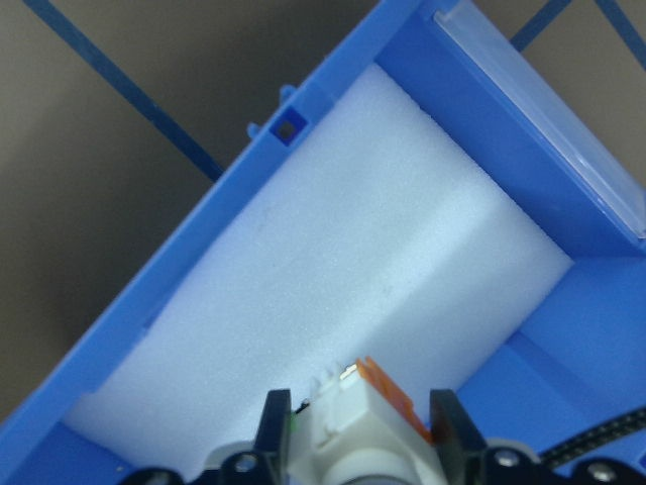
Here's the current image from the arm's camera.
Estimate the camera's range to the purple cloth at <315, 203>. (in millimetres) I can't spot any purple cloth.
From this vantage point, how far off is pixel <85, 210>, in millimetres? 232 millimeters
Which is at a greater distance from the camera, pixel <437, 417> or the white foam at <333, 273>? the white foam at <333, 273>
